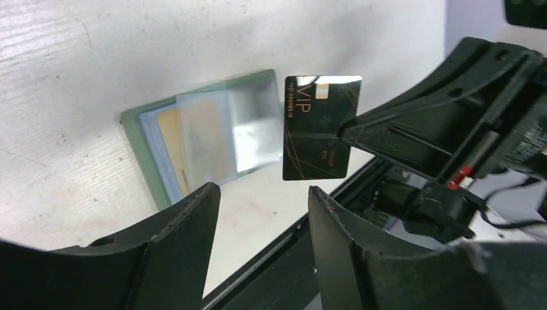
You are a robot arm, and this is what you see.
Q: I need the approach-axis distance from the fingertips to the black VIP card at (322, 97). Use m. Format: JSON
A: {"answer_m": 0.078}
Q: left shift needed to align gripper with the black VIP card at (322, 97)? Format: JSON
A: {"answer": false}
